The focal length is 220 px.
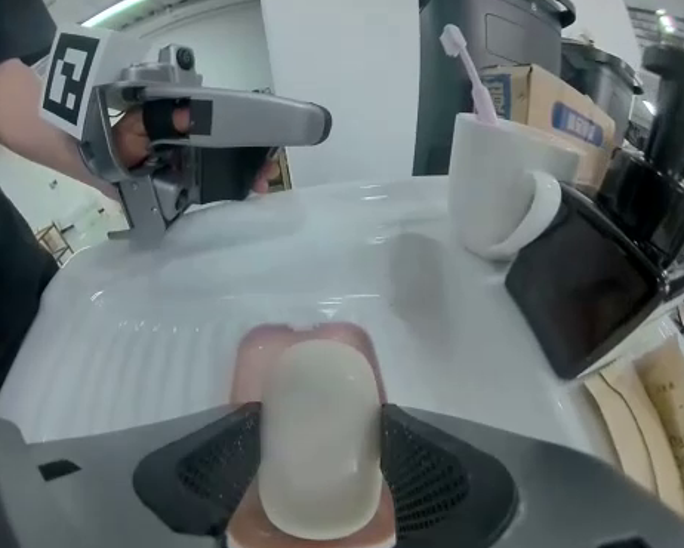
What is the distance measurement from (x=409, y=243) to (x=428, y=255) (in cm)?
1.6

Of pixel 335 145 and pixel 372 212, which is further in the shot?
pixel 335 145

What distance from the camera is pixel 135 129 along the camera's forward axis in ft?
0.301

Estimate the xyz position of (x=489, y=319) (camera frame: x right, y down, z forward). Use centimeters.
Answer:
(8.3, 2.4, 11.4)

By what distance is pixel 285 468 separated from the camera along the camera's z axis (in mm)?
84

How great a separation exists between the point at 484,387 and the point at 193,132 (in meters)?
0.205

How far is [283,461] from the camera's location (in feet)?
0.278

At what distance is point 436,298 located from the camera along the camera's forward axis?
135mm

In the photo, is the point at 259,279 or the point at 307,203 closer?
the point at 259,279

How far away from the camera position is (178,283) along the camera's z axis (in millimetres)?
137

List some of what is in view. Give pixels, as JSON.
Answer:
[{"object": "white counter", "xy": [141, 319]}, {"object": "pink soap dish", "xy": [270, 347]}]

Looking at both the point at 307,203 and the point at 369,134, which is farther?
the point at 369,134

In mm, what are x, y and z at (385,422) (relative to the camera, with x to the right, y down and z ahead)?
(22, 71, 94)

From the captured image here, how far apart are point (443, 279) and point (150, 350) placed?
198mm

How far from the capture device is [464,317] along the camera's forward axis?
0.122m

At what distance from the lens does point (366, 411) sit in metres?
0.097

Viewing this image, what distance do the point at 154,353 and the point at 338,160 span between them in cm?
40.0

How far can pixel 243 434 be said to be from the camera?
0.078 metres
